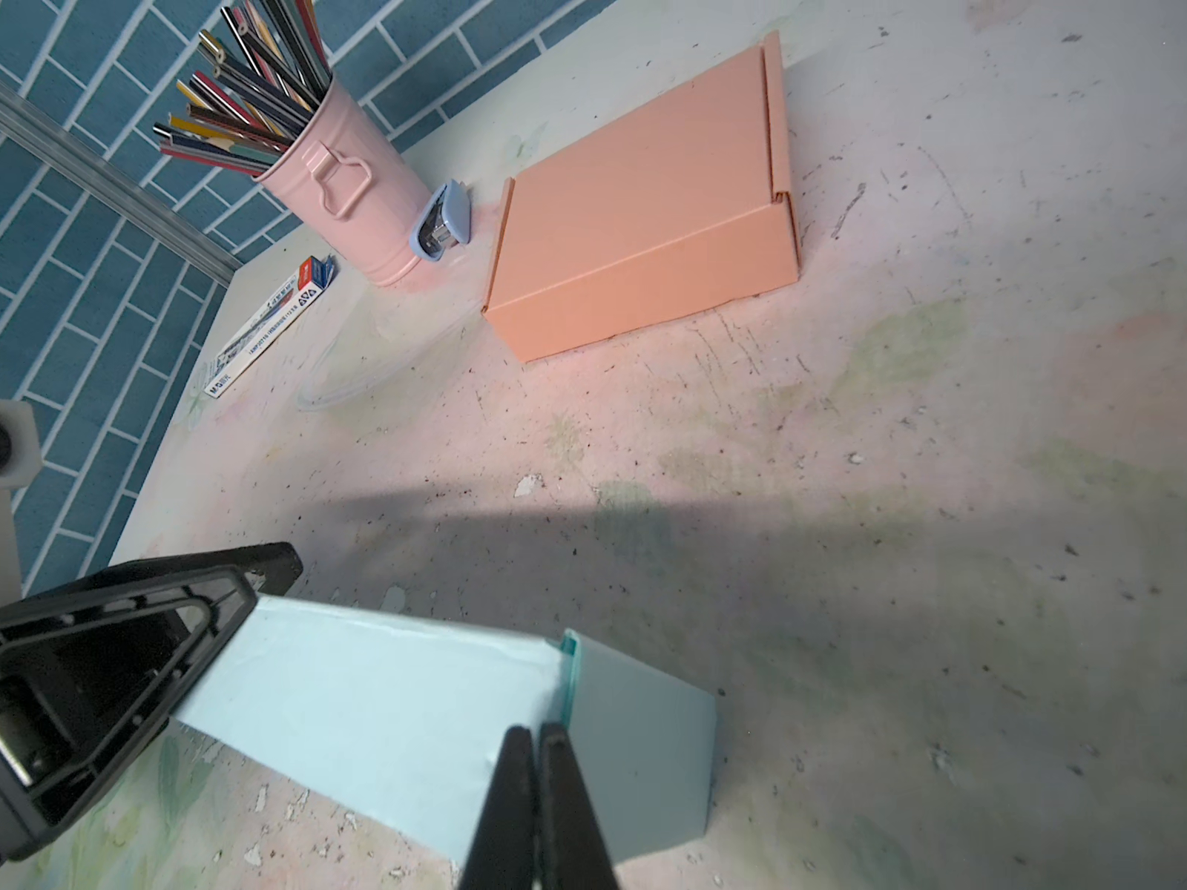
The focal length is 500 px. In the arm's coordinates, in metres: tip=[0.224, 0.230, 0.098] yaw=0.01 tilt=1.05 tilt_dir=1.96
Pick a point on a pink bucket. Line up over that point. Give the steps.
Pink bucket: at (343, 180)
Where the gripper would land: (694, 744)
Offset right in the picture ~ -0.186 m
Offset up in the picture ~ 0.346 m
Picture right, in the arm's axes = (cos(yaw), sin(yaw)) = (cos(0.01), sin(0.01)) = (1.000, 0.010)
Picture up, in the arm's axes = (-sin(yaw), cos(yaw)) = (-0.010, 1.000)
Move = offset right * picture right + offset up * picture up = -0.186 * (1.000, 0.010) + 0.346 * (-0.010, 1.000) = (-0.189, 0.344) m
New position = tip + move = (0.224, 0.230) + (-0.189, 0.344) = (0.035, 0.574) m
Length of the move = sqrt((-0.189)**2 + 0.344**2) = 0.393 m
Lined up to begin with (within 0.02 m)? 0.393 >= 0.02, so no
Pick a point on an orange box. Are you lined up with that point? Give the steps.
Orange box: at (649, 224)
Where the gripper would land: (694, 744)
Offset right in the picture ~ 0.021 m (measured parallel to the ground, though from here the point appears left of the landing spot)
Offset up in the picture ~ 0.195 m
Picture right, in the arm's axes = (cos(yaw), sin(yaw)) = (cos(0.01), sin(0.01)) = (1.000, 0.010)
Picture up, in the arm's axes = (-sin(yaw), cos(yaw)) = (-0.010, 1.000)
Move = offset right * picture right + offset up * picture up = 0.021 * (1.000, 0.010) + 0.195 * (-0.010, 1.000) = (0.019, 0.195) m
New position = tip + move = (0.224, 0.230) + (0.019, 0.195) = (0.243, 0.425) m
Length of the move = sqrt(0.019**2 + 0.195**2) = 0.196 m
Lined up (within 0.02 m)? 0.196 >= 0.02, so no
